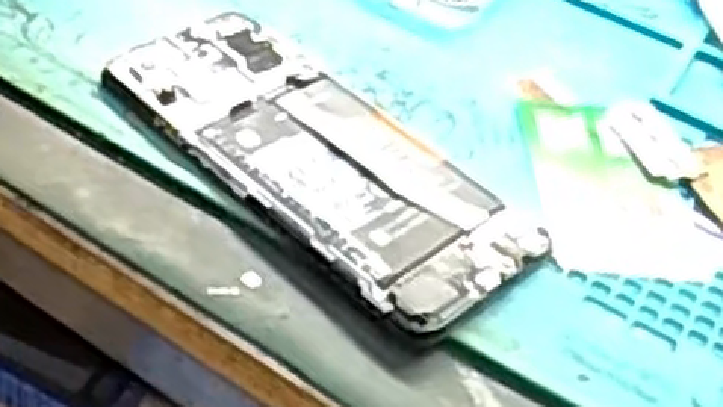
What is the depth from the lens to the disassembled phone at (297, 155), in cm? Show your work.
Edge pixels: (143, 43), (491, 298)
True size parallel to the image plane ≈ 15.3 cm
Size in the image = sqrt((491 - 143)^2 + (298 - 43)^2) = 431 px
Focal length ≈ 1170 px
Distance from the camera = focal length * true size / size in the image = 1170 * 15.3 / 431 = 41.5 cm
